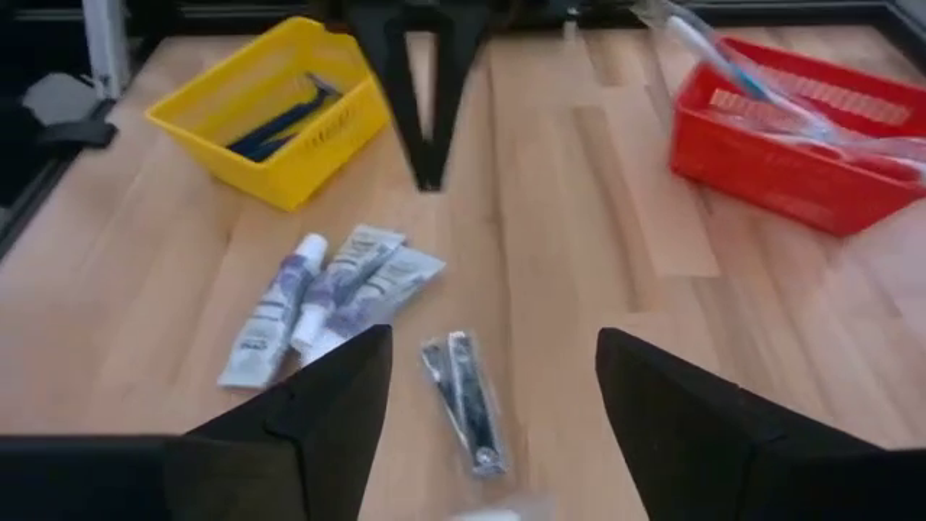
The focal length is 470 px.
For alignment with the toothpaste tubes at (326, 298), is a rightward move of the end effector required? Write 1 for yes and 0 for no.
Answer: 0
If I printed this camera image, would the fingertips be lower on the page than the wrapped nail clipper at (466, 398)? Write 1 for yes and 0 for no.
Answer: 0.
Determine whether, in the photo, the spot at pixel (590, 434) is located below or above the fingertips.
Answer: The spot at pixel (590, 434) appears below the fingertips in the photo.
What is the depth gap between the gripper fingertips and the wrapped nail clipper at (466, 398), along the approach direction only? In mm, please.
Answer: It's 104mm.
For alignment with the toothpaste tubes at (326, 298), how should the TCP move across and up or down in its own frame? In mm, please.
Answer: Move 84mm to the left and 53mm down.
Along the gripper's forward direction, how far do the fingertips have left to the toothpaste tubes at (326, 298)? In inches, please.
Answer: I'd say 5.5in.
